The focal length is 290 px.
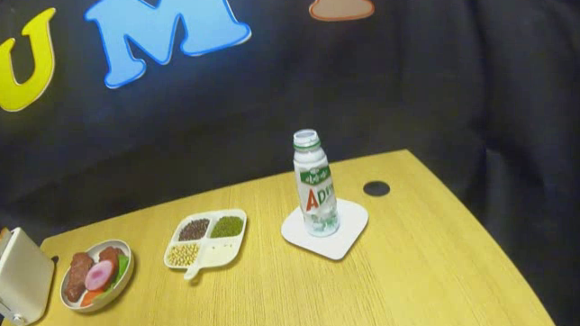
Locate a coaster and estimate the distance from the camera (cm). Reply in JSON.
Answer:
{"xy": [333, 244], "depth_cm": 44.9}

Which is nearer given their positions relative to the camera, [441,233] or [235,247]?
[441,233]

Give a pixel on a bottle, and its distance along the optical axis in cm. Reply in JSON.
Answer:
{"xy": [315, 185], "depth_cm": 44.3}

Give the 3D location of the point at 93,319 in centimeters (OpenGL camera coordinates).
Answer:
(-36.4, -29.1, -37.2)

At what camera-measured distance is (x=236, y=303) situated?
374 mm

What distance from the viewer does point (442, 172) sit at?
0.75 meters

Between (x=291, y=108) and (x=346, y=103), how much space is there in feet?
0.42

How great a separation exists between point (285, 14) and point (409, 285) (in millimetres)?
647

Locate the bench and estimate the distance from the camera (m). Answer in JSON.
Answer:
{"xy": [429, 305], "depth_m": 0.301}

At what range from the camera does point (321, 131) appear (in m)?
0.71

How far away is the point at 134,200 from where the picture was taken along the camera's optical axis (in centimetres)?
72.3

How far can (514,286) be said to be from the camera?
0.939 feet

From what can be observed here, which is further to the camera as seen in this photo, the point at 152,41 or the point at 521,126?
the point at 152,41

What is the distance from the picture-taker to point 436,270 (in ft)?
1.17

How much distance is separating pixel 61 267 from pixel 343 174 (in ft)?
2.49

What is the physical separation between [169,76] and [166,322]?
1.891 ft

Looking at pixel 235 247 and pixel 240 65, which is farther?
pixel 240 65

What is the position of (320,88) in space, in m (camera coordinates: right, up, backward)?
(0.067, 0.201, -0.666)

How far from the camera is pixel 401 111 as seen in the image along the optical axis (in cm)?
69.4

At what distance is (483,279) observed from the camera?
31.6 cm
